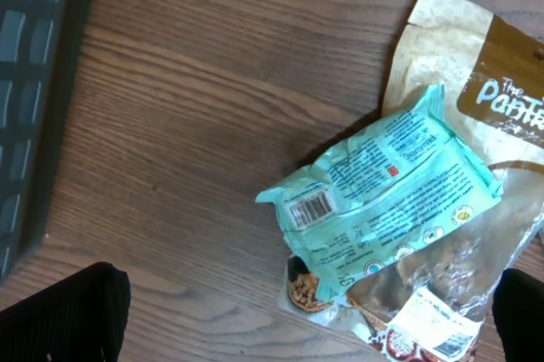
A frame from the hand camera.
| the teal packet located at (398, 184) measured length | 11.4 cm |
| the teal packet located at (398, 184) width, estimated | 7.4 cm |
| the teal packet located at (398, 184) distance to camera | 21.4 cm |
